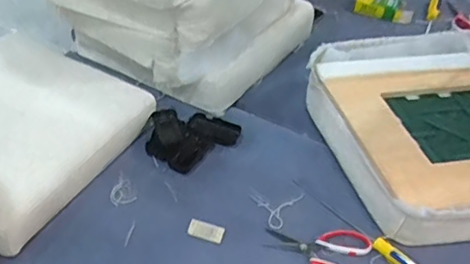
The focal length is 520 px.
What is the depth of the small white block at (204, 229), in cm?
92.6
